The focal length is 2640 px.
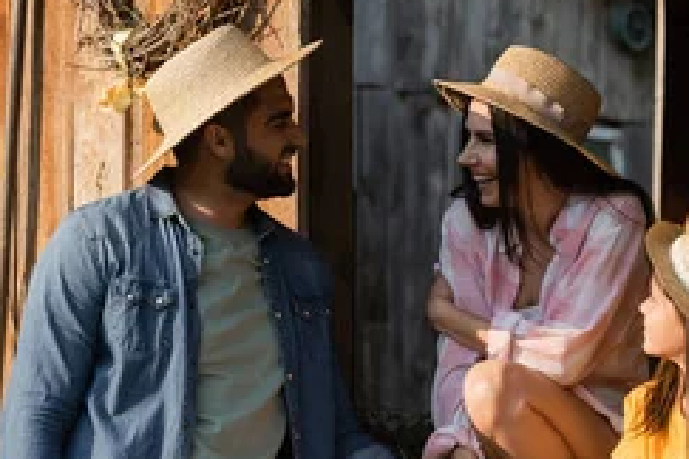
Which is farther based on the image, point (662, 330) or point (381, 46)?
point (381, 46)

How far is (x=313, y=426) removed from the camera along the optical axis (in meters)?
5.23

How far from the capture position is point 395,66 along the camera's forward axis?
551 inches

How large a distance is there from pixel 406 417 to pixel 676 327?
1.57 m

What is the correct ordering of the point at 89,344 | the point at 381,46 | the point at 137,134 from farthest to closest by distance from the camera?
the point at 381,46, the point at 137,134, the point at 89,344

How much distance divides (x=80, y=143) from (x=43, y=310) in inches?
42.3

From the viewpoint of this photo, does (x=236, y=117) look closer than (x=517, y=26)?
Yes

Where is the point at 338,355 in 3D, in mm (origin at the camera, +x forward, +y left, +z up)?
(5750, 12, -275)

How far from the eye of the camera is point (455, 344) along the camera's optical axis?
583 centimetres

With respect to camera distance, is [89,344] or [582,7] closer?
[89,344]

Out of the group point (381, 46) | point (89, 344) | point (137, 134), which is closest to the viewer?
point (89, 344)

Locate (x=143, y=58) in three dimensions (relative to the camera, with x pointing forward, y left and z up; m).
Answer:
(5.81, 0.44, 0.38)

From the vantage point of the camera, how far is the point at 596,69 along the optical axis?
1515 cm

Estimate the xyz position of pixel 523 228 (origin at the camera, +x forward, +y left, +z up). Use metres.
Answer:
(5.84, -0.40, 0.00)

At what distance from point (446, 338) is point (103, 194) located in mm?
835

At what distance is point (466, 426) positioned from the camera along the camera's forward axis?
5.60m

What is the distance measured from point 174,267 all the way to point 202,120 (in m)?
0.29

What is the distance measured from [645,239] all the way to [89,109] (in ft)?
4.37

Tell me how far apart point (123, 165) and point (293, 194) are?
539mm

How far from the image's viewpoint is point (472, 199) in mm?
5894

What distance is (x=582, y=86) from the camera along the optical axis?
587cm

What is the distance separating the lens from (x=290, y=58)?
5.17 metres

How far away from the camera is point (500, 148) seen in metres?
5.84
